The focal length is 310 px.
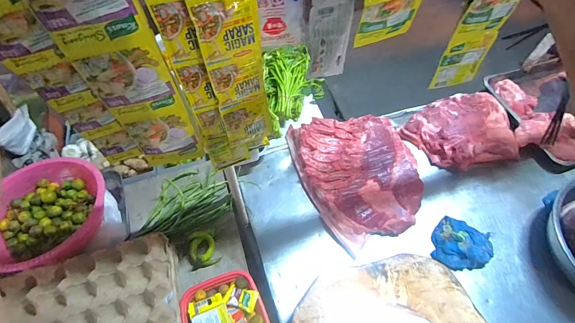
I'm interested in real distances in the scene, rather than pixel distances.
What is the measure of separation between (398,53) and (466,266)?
1.270 m

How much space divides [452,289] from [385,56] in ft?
4.616

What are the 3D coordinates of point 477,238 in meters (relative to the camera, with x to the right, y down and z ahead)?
(0.504, 0.204, 0.831)

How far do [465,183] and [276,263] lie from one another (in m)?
0.620

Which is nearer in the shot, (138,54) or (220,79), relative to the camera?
(138,54)

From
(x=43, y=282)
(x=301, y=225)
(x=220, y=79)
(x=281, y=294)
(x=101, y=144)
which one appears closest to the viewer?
(x=220, y=79)

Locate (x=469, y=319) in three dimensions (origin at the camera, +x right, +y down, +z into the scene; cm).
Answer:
(38.8, 33.8, 66.8)

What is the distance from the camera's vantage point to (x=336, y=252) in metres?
0.835

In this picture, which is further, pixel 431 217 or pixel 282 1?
pixel 431 217

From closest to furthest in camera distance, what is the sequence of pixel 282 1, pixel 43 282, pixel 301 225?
pixel 282 1, pixel 43 282, pixel 301 225

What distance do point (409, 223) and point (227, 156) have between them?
564 mm

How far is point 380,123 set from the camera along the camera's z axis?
99.0 cm

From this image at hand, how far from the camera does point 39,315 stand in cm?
54.1

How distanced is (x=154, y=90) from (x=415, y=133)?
0.836 m

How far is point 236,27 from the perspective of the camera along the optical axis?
0.335 m

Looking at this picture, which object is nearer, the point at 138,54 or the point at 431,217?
the point at 138,54

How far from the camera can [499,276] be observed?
816 mm

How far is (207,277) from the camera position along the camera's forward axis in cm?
65.7

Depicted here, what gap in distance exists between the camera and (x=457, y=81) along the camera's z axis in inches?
24.33

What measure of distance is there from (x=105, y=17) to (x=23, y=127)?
67.3cm

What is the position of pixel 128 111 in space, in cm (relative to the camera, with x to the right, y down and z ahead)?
(-20.7, -6.6, 40.9)

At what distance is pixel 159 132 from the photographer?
0.458 meters

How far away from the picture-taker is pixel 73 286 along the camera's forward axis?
1.805ft
